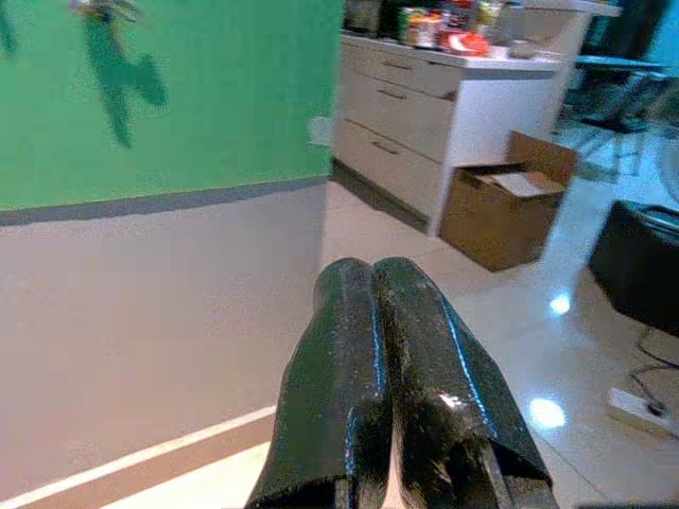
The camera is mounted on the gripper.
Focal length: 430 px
Along the camera's viewing axis, the surface at 248,251 is 68.5 cm out.
Looking through the camera, the surface at 325,170 is about 67.6 cm away.
The surface at 450,42 has a depth from the camera of 144.5 cm.
In this image, the surface at 190,277 is behind the surface at 133,189 by roughly 11.0 cm.
The distance from the camera to the surface at 326,34 comes out to 56.5 cm.
distance from the surface at 190,277 to the surface at 450,42 is roughly 124.5 cm
Measured from the camera, the surface at 172,41 is 48.6 cm away.
